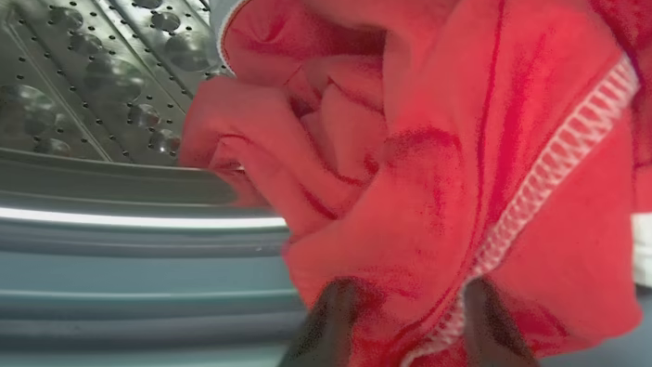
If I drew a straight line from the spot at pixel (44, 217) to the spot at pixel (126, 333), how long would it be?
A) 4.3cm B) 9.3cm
A)
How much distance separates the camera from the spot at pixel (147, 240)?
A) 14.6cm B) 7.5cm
A)
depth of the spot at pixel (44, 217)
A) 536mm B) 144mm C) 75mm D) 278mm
B)
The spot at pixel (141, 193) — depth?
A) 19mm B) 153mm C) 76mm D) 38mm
B)
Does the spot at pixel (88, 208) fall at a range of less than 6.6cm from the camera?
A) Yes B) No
B)
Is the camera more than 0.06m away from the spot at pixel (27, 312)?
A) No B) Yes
B)
